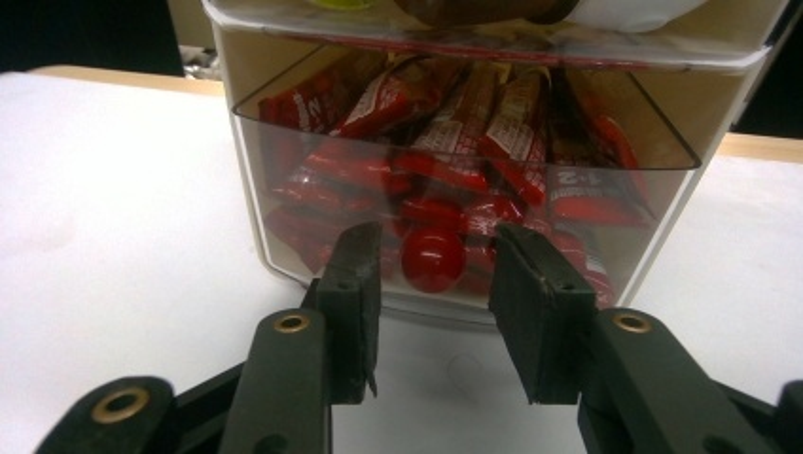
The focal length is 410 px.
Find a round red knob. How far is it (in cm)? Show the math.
Location: (432, 260)
Endpoints: (432, 227), (432, 292)
Span in the image = 292 − 227 = 65 px
True span ≈ 1.6 cm
Depth = focal length × true span / span in the image = 410 × 1.6 / 65 = 10.1 cm
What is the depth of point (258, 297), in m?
0.167
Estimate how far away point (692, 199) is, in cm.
23.9
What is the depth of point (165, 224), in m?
0.201
